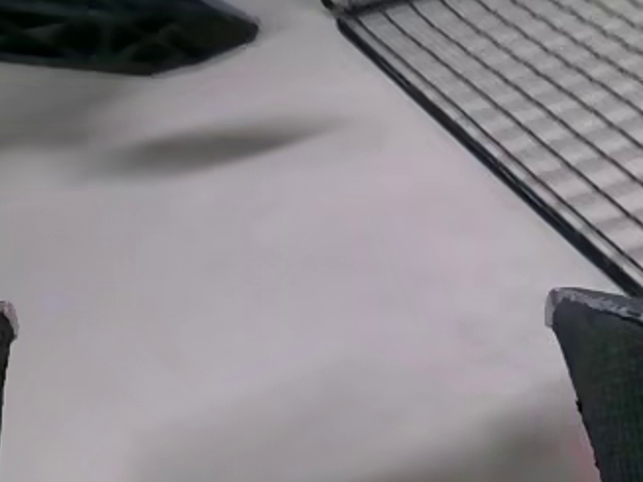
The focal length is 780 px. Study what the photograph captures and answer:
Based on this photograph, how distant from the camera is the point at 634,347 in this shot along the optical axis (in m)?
0.089

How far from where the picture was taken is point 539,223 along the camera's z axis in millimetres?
221

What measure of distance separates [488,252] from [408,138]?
58 millimetres

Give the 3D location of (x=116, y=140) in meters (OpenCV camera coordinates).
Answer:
(-0.069, -0.034, 0.256)

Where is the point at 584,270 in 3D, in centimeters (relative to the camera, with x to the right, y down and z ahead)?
(6.6, 0.8, 20.7)

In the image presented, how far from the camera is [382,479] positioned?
156 millimetres

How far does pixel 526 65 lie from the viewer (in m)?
0.285

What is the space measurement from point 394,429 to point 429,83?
0.146 meters

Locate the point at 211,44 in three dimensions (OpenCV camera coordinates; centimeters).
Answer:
(-2.8, -4.9, 19.5)

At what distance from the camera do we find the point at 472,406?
6.67 inches

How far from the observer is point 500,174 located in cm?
23.9

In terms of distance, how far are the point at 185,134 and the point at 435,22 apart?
114 mm

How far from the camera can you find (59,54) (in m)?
0.187

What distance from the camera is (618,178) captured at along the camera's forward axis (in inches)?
9.23

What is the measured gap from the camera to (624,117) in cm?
25.9

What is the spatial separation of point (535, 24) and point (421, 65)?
51 millimetres
